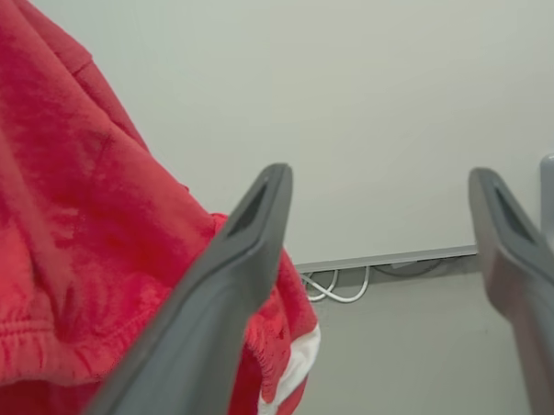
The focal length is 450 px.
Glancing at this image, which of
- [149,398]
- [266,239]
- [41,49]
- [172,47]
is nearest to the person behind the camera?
[149,398]

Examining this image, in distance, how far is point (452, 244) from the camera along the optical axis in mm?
755

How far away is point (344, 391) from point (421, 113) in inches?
16.97

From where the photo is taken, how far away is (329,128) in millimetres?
692

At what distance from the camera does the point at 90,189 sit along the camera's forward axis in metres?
0.170

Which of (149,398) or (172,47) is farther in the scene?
(172,47)

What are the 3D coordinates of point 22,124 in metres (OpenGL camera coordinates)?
(-0.081, 0.028, -0.165)

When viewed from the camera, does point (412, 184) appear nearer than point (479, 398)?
No

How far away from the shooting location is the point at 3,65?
16.4cm

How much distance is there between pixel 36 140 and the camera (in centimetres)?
16.6

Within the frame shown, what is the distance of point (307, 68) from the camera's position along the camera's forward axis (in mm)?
649

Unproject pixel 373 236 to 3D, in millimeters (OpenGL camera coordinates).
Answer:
(167, -52, -781)

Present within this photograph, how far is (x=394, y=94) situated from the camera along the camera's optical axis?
637mm

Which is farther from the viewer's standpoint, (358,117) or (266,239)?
(358,117)

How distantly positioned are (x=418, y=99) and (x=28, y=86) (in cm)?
56.0

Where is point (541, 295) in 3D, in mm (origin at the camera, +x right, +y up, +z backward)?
(42, -15, -66)

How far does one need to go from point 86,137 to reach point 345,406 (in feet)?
2.004

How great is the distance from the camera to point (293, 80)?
2.176 feet

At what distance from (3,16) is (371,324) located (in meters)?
0.718

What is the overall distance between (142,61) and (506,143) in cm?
56.3

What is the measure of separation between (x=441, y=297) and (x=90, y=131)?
0.728m

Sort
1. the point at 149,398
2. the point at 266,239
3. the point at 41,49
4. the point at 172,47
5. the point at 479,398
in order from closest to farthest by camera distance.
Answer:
1. the point at 149,398
2. the point at 266,239
3. the point at 41,49
4. the point at 479,398
5. the point at 172,47

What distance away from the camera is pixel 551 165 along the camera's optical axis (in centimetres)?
63.1
